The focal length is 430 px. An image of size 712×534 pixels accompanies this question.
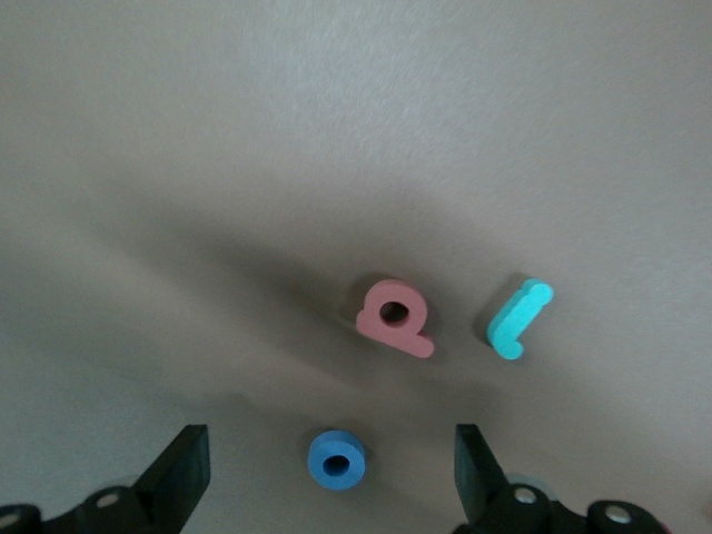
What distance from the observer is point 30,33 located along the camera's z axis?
0.150 meters

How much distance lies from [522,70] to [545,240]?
6.2 cm

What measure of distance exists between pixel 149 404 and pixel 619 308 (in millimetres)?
199

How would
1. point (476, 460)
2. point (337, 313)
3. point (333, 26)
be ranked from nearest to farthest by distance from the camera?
point (476, 460)
point (333, 26)
point (337, 313)

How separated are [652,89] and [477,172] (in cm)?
6.6

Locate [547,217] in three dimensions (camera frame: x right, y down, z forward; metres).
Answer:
(0.071, -0.021, 0.162)

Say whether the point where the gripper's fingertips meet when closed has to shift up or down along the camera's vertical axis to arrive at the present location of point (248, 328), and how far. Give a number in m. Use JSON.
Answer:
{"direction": "up", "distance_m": 0.039}

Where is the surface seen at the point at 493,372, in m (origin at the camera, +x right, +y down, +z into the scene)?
(0.056, 0.042, 0.178)

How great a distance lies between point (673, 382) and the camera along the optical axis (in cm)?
17.8

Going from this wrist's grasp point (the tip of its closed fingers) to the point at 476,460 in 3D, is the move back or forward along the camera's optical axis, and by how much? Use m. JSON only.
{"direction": "back", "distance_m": 0.040}

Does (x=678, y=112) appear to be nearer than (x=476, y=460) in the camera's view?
No

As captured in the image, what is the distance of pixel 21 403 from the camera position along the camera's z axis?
7.31 inches

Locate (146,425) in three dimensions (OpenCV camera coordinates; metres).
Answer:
(-0.093, 0.067, 0.187)

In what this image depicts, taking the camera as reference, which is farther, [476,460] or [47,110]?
[47,110]

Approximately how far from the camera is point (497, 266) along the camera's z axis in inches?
6.59

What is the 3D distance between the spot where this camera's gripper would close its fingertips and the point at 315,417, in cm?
2.3

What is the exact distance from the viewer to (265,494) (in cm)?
19.6

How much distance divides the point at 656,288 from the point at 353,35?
150mm

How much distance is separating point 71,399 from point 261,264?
4.16 inches

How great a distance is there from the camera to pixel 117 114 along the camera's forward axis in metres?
0.156

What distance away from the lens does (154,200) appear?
163 millimetres

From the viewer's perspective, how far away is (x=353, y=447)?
18.0cm

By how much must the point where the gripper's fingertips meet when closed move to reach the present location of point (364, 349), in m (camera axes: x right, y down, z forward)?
(0.012, -0.030, 0.013)

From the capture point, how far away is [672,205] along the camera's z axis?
0.160m

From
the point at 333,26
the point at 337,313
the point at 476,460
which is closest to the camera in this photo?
the point at 476,460

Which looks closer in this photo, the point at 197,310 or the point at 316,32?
the point at 316,32
